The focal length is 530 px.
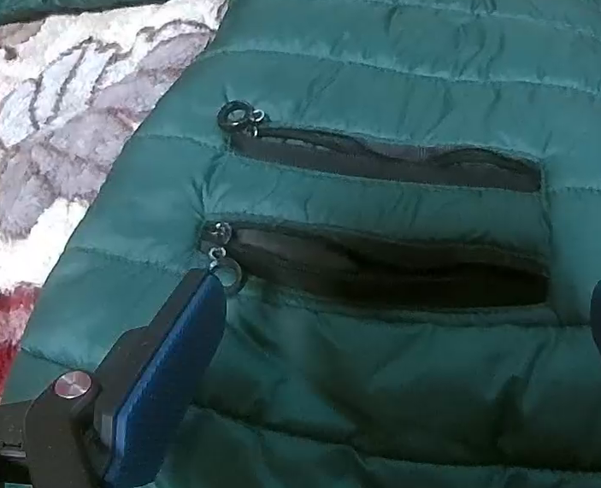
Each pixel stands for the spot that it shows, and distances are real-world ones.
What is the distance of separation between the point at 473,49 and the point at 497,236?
92 mm

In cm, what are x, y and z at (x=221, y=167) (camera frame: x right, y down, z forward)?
(-2.8, -2.6, 18.6)

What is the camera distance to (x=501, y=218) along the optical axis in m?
0.161

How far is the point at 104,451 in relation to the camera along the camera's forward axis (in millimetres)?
75

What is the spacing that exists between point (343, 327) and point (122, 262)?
0.076 m

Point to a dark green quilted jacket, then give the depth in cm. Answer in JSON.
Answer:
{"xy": [433, 67], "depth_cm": 20.1}

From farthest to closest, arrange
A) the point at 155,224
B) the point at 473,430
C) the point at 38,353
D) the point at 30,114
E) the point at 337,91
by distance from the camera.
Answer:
the point at 30,114 → the point at 337,91 → the point at 155,224 → the point at 38,353 → the point at 473,430

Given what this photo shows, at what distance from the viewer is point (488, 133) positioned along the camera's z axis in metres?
0.179

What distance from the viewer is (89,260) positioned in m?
0.173

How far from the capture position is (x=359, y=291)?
15.9 cm

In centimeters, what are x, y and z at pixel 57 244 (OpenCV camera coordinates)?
(-10.0, 0.4, 20.1)

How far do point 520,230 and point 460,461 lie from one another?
75 millimetres

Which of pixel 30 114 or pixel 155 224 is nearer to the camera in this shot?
pixel 155 224

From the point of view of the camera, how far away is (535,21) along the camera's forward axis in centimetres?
21.2

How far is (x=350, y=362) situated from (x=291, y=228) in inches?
1.94

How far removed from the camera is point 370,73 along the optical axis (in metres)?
0.203

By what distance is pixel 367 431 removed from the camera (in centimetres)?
13.8

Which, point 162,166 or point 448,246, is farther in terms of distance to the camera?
point 162,166
